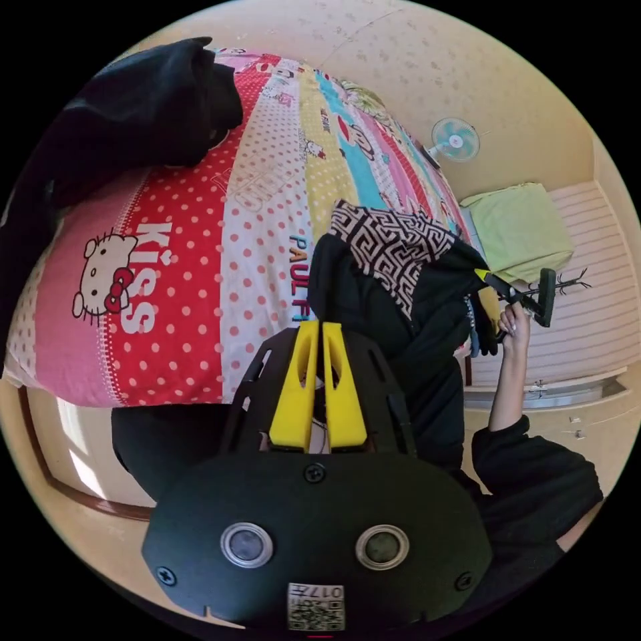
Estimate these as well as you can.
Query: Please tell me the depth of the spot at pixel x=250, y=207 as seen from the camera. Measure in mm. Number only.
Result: 200
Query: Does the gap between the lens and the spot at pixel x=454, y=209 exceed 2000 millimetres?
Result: no
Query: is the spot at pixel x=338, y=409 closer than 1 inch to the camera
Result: no
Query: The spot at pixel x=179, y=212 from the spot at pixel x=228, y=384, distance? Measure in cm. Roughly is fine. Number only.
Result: 20
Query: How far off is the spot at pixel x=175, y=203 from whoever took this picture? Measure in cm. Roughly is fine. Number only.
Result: 15
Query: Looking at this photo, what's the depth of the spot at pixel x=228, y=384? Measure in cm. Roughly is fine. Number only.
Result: 19
